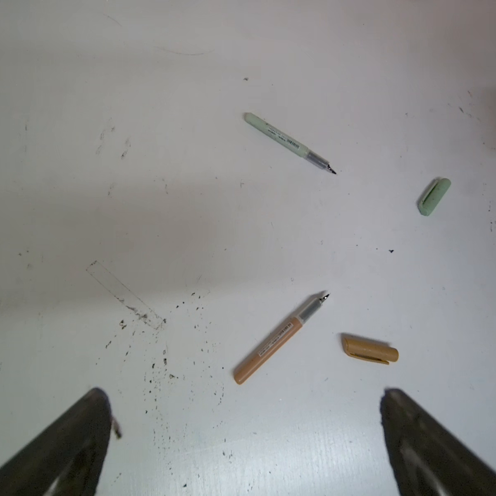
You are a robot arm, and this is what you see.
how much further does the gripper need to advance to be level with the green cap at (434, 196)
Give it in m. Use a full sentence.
The gripper's remaining advance to be level with the green cap at (434, 196) is 0.266 m.
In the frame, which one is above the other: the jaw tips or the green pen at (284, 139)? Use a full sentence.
The green pen at (284, 139) appears above the jaw tips in the frame.
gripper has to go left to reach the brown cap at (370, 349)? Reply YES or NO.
NO.
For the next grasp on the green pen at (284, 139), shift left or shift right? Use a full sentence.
With the gripper as reference, the green pen at (284, 139) sits to the right.
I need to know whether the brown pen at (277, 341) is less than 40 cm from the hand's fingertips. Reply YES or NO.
YES.
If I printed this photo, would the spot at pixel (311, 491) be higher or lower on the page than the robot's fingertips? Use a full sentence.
The spot at pixel (311, 491) is lower in the photo.
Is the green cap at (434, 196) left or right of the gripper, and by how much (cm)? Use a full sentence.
The sideways correction needed to align the end effector with the green cap at (434, 196) is 23.0 cm right.
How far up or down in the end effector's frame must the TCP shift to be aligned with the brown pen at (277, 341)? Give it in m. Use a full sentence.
The TCP, moving up or down in the end effector's frame to center on the brown pen at (277, 341), needs to go 0.108 m down.
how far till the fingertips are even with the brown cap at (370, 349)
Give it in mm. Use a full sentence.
In the pointing direction, the distance still to close between the jaws and the brown cap at (370, 349) is 139 mm.
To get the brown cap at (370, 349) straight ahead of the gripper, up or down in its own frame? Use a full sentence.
In the tool frame, pointing straight at the brown cap at (370, 349) requires the gripper to move down.
